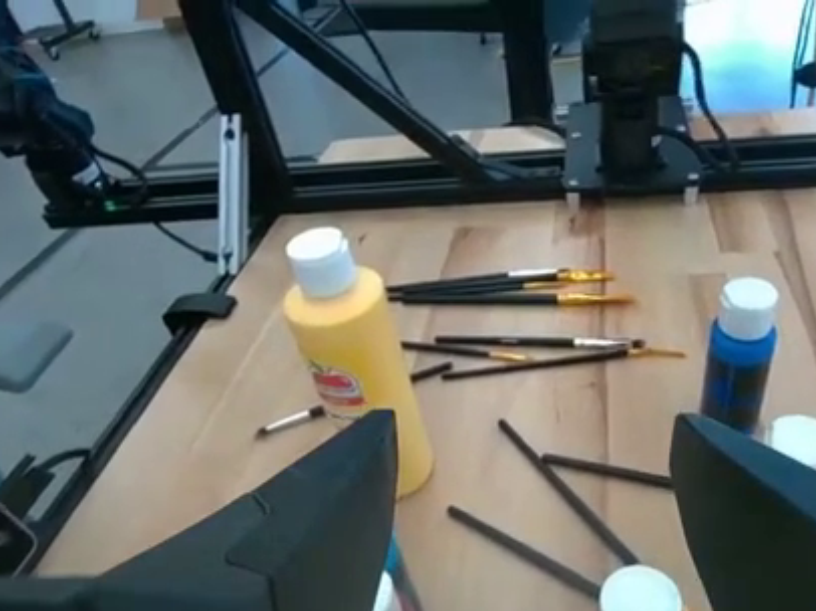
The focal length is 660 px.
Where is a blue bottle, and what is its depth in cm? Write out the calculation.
Location: (744, 338)
Endpoints: (709, 345), (770, 359)
Span in pixels = √((770 - 709)² + (359 - 345)²) = 63 px
True span ≈ 3.1 cm
Distance = focal length × true span / span in pixels = 660 × 3.1 / 63 = 32.5 cm
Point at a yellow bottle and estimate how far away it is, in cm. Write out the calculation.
Location: (334, 302)
Endpoints: (313, 380), (399, 346)
Span in pixels = √((399 - 313)² + (380 - 346)²) = 92 px
True span ≈ 4.5 cm
Distance = focal length × true span / span in pixels = 660 × 4.5 / 92 = 32.3 cm
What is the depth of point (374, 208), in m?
0.658
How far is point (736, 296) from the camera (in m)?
0.331
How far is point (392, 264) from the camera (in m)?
0.577
